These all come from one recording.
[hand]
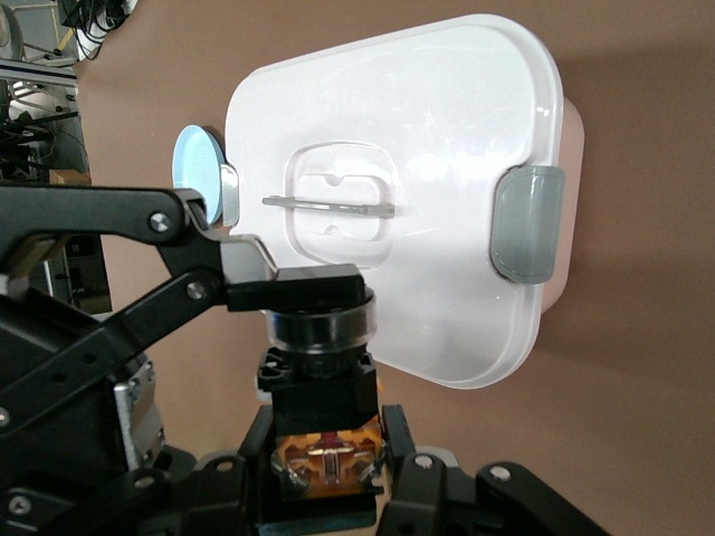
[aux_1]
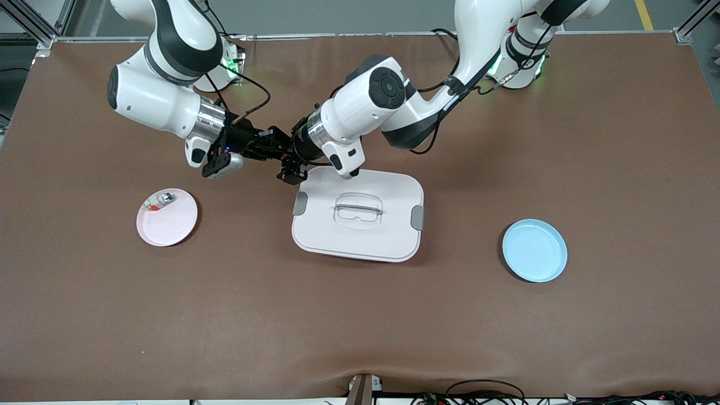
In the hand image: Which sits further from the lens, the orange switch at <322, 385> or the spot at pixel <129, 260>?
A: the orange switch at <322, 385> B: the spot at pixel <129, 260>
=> B: the spot at pixel <129, 260>
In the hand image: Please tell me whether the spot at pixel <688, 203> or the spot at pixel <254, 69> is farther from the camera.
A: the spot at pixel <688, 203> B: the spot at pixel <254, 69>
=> B: the spot at pixel <254, 69>
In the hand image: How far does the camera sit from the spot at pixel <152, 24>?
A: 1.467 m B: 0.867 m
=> B: 0.867 m
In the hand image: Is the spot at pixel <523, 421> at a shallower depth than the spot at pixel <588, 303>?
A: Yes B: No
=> B: No
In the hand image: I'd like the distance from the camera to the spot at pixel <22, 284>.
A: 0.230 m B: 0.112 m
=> B: 0.112 m
